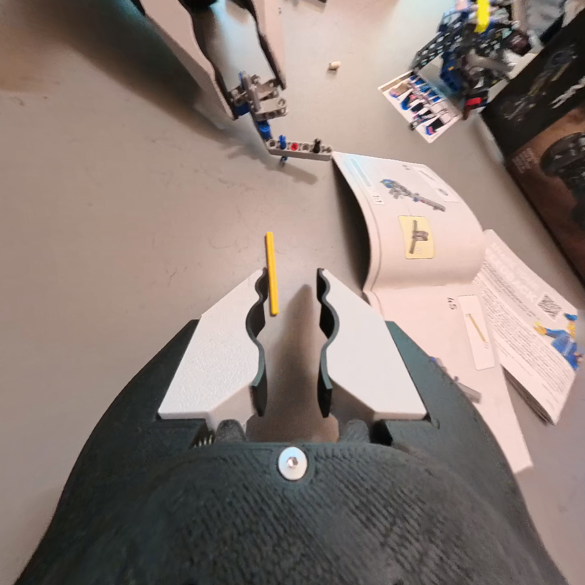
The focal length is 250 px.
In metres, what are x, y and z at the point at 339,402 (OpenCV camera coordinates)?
(0.013, 0.032, 0.070)

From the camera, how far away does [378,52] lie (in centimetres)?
27.4

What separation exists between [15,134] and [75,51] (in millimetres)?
79

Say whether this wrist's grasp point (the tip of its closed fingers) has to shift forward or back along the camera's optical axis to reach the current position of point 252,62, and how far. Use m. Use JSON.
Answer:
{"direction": "forward", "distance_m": 0.059}

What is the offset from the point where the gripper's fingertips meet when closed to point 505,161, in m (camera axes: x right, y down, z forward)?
(0.243, -0.135, 0.127)

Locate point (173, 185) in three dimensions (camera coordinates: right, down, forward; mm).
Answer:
(-76, -69, 158)

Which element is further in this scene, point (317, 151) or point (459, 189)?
point (459, 189)

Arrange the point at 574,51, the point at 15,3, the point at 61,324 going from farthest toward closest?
1. the point at 574,51
2. the point at 15,3
3. the point at 61,324

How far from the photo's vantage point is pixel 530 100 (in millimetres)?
250

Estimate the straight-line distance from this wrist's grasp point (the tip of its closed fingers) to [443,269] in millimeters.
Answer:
118

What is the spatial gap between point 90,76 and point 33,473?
0.750 feet

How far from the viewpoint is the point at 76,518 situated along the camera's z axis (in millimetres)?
45

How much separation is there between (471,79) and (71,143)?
15.98 inches

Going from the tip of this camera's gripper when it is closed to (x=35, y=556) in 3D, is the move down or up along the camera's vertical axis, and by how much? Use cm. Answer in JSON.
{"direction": "down", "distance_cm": 5.9}

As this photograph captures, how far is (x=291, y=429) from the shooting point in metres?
0.136

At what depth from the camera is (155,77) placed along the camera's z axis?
0.584 ft

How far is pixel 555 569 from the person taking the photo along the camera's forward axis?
41mm

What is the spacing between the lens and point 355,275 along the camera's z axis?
0.178 m

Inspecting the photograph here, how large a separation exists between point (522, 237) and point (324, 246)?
0.225m

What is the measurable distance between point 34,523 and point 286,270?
15.9 cm

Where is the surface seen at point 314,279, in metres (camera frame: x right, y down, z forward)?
(0.015, -0.009, 0.168)

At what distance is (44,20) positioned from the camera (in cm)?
16.5

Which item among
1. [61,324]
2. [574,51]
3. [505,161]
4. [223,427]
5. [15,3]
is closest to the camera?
[223,427]

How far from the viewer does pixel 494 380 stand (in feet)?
0.599

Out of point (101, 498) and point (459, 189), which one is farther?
point (459, 189)

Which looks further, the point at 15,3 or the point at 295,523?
the point at 15,3

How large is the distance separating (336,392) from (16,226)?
0.575 ft
